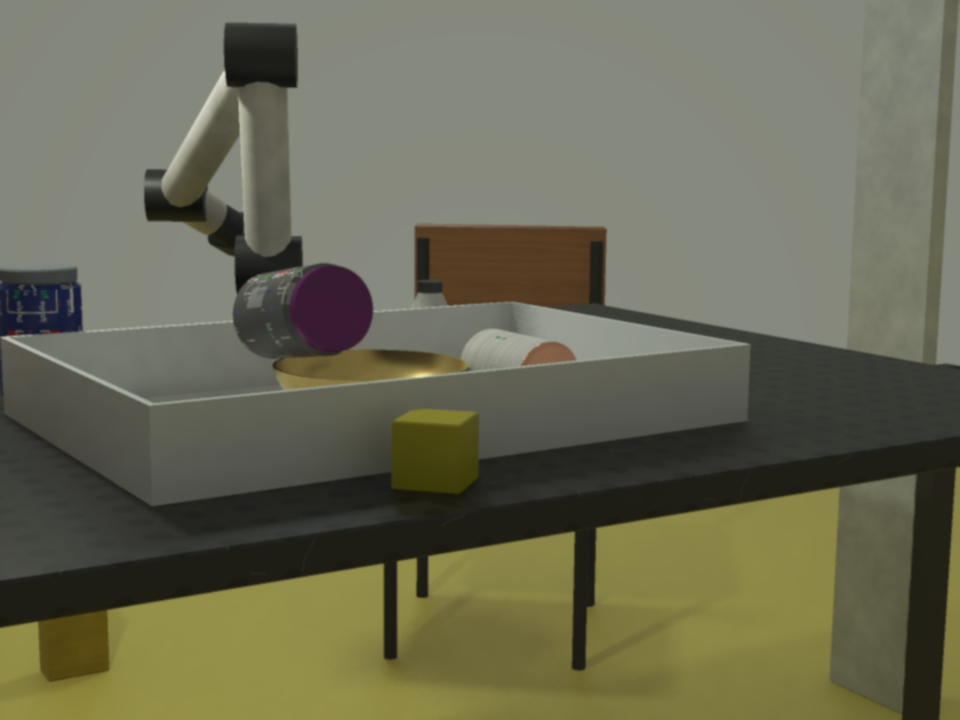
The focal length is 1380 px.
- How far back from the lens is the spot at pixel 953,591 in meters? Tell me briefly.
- About 3.22 meters.
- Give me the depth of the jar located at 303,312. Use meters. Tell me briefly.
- The camera is 1.23 meters from the jar located at 303,312.
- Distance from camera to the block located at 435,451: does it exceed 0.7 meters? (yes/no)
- Yes
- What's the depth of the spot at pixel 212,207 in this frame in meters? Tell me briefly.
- Estimated at 1.96 meters.
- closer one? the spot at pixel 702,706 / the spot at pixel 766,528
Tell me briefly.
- The spot at pixel 702,706, I think.
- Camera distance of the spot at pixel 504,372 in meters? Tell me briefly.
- Estimated at 1.17 meters.
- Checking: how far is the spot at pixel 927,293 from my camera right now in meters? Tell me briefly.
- The depth is 2.40 meters.
